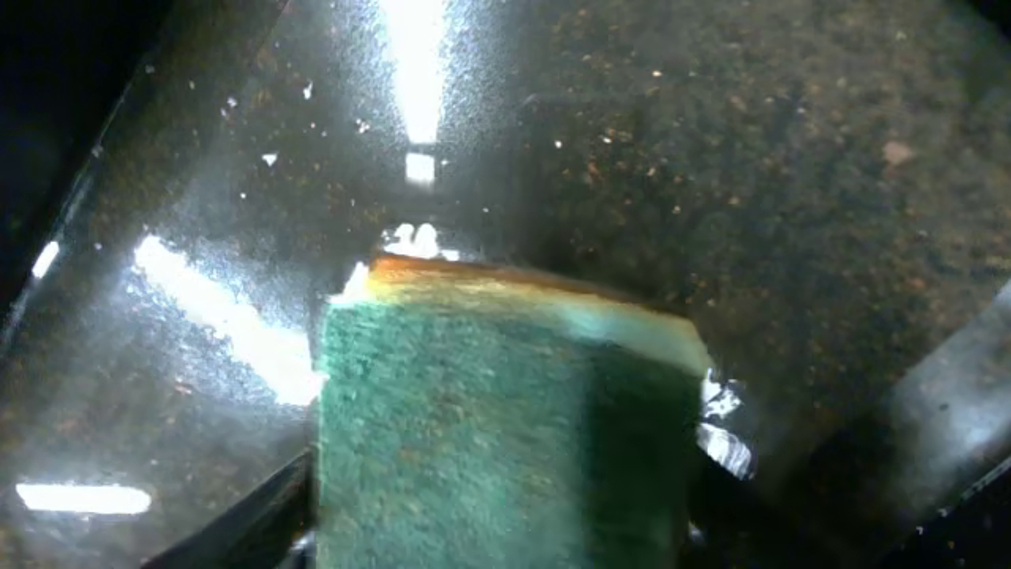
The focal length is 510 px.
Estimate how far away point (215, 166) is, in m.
0.099
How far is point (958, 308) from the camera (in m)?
0.091
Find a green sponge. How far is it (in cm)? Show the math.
Pixel: (506, 427)
Opposite edges: (318, 409), (696, 423)
Apparent size = √((696 − 318)² + (423 − 409)²) = 378 px
Physical size ≈ 5.5 cm
Depth = focal length × physical size / apparent size = 510 × 5.5 / 378 = 7.4 cm
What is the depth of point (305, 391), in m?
0.107
